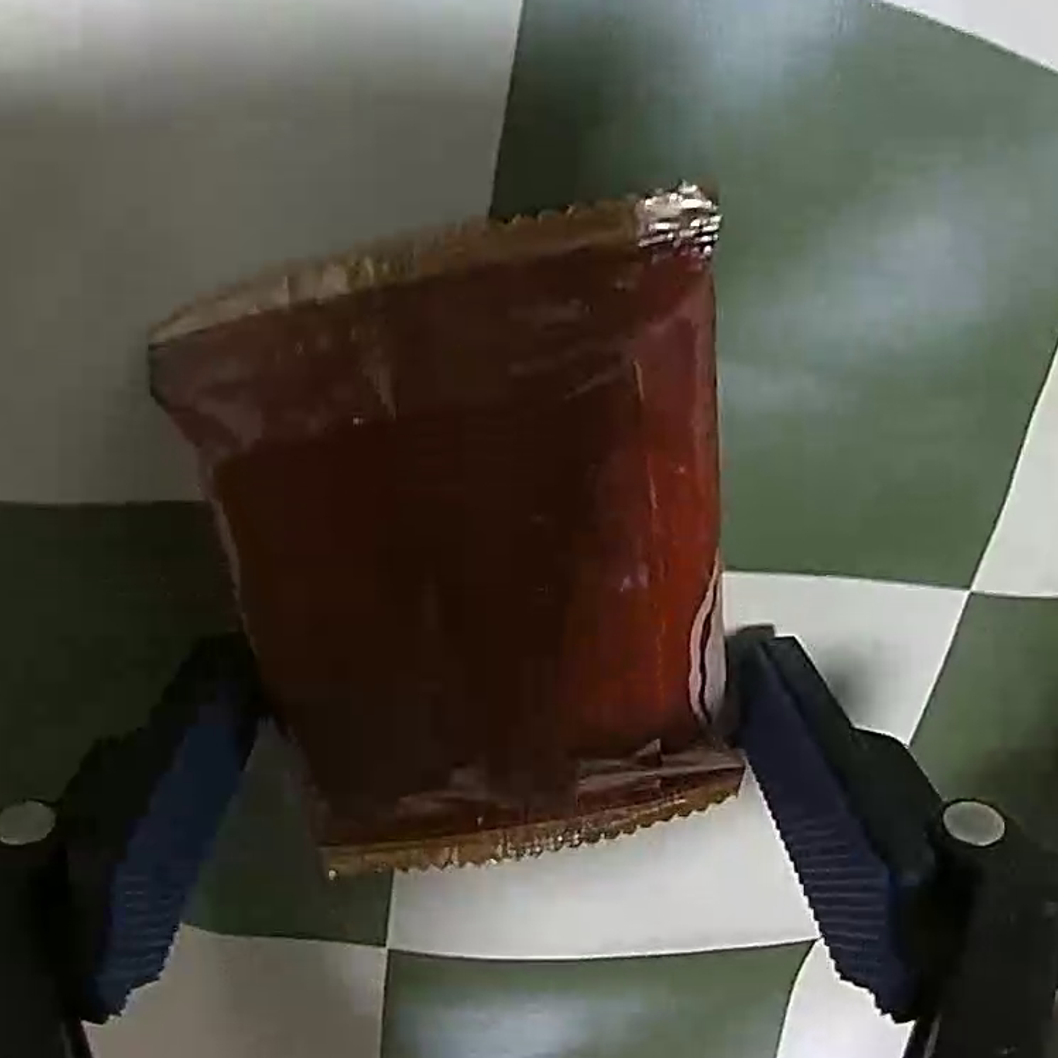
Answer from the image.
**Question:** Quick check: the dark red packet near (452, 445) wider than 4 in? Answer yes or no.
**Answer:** No.

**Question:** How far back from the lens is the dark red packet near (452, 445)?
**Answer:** Approximately 0.090 m.

